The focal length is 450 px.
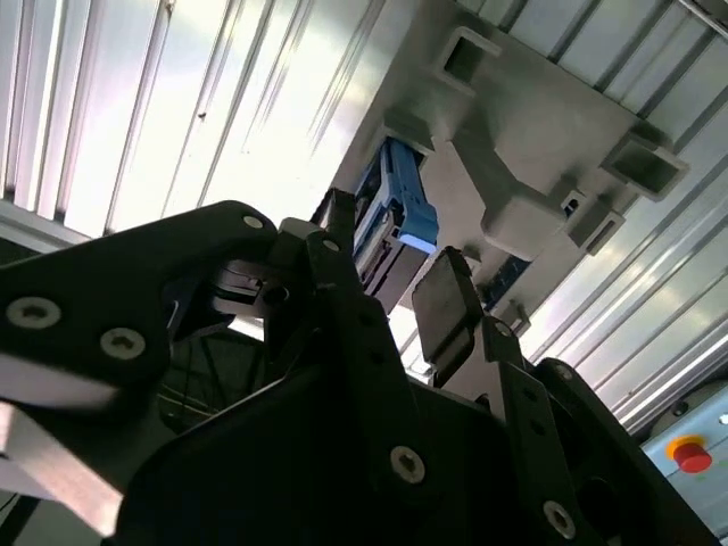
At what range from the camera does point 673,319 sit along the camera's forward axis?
41.1 centimetres

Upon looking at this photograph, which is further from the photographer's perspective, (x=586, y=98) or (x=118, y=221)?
(x=118, y=221)

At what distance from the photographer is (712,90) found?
30.8cm

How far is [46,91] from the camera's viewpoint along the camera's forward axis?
0.319m

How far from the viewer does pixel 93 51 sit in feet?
0.999

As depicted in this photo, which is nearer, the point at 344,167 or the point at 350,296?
the point at 350,296

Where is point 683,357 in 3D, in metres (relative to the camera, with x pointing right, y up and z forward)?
(0.313, -0.085, 0.435)

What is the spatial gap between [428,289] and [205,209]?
3.12 inches

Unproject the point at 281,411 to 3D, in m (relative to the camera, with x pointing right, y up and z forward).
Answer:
(-0.013, -0.022, 0.072)

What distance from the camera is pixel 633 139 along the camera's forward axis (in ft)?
1.010

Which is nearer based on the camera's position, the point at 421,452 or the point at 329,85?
the point at 421,452

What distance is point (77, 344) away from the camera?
0.198 ft

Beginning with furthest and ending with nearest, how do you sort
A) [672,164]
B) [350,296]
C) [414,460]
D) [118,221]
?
[118,221] → [672,164] → [350,296] → [414,460]

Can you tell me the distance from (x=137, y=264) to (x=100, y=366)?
0.94 inches

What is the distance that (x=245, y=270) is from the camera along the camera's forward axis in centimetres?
10.1

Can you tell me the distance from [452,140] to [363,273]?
0.154m

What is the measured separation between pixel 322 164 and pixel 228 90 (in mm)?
83

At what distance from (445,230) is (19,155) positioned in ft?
1.100

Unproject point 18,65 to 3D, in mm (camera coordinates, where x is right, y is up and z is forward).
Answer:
(-238, 143, 310)

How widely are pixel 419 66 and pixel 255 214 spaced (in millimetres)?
236

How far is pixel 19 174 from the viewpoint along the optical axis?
35.3 cm

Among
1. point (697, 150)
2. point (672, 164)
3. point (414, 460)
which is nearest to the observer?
point (414, 460)

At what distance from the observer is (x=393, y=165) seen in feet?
0.834
